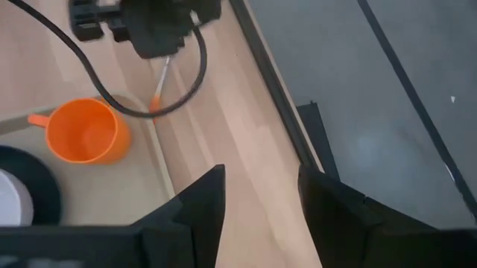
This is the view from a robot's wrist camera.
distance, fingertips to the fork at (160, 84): 37.0cm
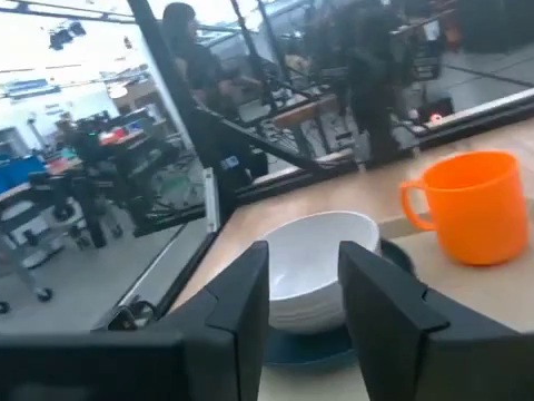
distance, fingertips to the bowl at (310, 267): 29.8cm
